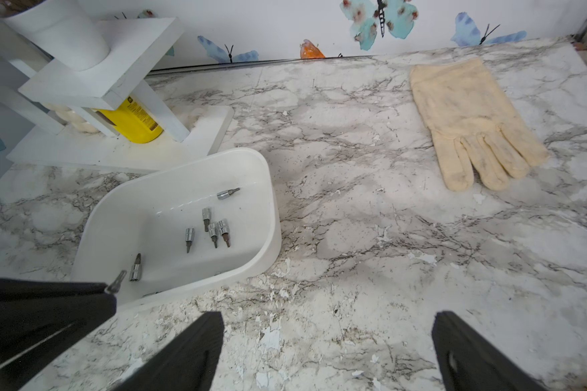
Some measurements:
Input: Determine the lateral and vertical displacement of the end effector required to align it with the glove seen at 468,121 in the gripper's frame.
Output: Right: 0.216 m, then up: 0.034 m
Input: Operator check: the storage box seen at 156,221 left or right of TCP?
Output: Left
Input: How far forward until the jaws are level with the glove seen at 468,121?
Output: 0.288 m
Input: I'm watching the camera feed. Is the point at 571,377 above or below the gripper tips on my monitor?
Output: Below
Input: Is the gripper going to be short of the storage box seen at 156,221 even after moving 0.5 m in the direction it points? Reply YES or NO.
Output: NO
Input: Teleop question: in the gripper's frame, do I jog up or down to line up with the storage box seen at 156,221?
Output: Down
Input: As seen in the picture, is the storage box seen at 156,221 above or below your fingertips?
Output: Above
